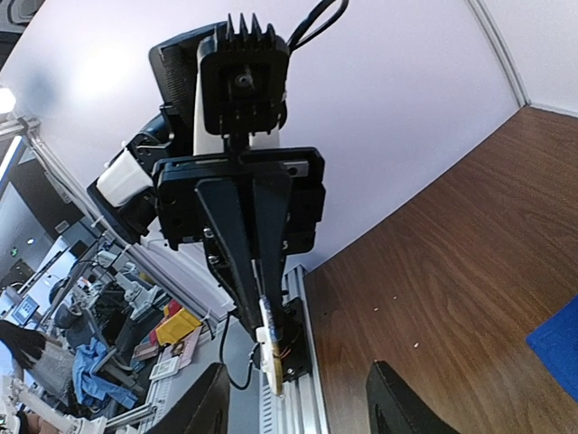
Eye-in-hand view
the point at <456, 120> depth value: 24 inches
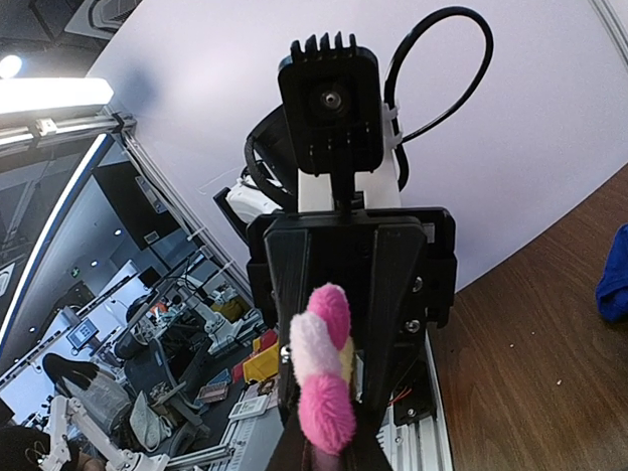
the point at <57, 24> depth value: 58 inches
